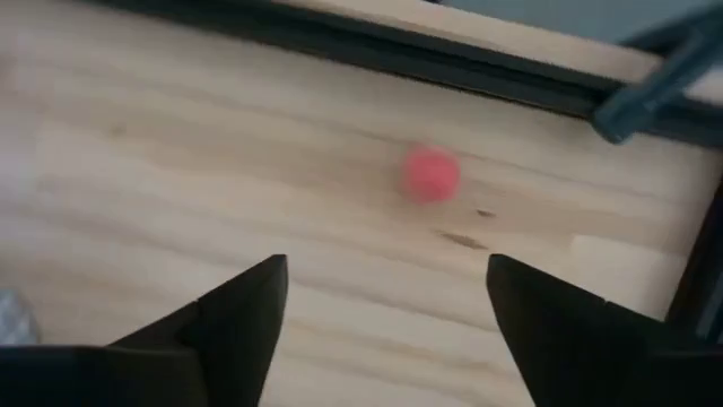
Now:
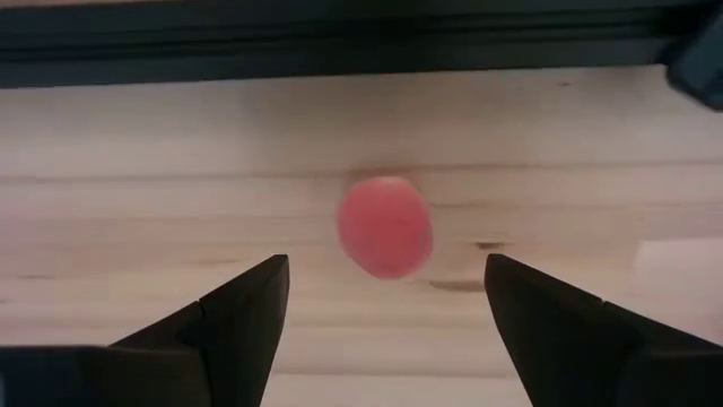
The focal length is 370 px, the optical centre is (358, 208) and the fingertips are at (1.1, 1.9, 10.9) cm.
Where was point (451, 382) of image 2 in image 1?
[437, 323]
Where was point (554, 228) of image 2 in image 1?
[524, 211]
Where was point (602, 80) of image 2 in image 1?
[560, 126]
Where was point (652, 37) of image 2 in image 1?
[585, 100]
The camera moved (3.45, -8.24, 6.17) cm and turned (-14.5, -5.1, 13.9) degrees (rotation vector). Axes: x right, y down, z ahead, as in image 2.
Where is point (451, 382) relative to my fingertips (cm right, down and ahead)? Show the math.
In image 1: (437, 323)
Lens distortion: small
Without the rotation = (437, 323) rotated by (14.5, 5.1, -13.9) degrees = (482, 203)
Shift in y = 203 - 382 = -179 px
Pixels from centre = 203 - 208 = -5 px
Depth = (focal length × move down - pixels from centre × move ahead) / shift = (370 × (-8.24) - (-5) × 6.17) / (-179) = (-3048.8 - (-30.85)) / (-179) = -3017.95 / (-179) = 16.9 cm
Right of the camera = (x - centre x) × depth / focal length = (451 - 358) × 16.9 / 370 = 4.2 cm
Down from the camera = (y - centre y) × depth / focal length = (382 - 208) × 16.9 / 370 = 7.9 cm
From the fingertips = (right, down, depth) - fingertips = (4.2, 7.9, 16.9) - (1.1, 1.9, 10.9) = (3.1, 6.0, 6.0) cm
If I closed now, would that point be between the fingertips? no
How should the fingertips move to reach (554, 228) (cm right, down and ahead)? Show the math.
In image 1: (524, 211)
Lens distortion: small
Without the rotation = (524, 211) rotated by (14.5, 5.1, -13.9) degrees = (557, 65)
Shift in y = 65 - 228 = -163 px
Pixels from centre = 65 - 208 = -143 px
Depth = (focal length × move down - pixels from centre × move ahead) / shift = (370 × (-8.24) - (-143) × 6.17) / (-163) = (-3048.8 - (-882.31)) / (-163) = -2166.49 / (-163) = 13.3 cm
Right of the camera = (x - centre x) × depth / focal length = (554 - 358) × 13.3 / 370 = 7.0 cm
Down from the camera = (y - centre y) × depth / focal length = (228 - 208) × 13.3 / 370 = 0.7 cm
From the fingertips = (right, down, depth) - fingertips = (7.0, 0.7, 13.3) - (1.1, 1.9, 10.9) = (5.9, -1.2, 2.4) cm
If I closed now, would that point be between the fingertips? no
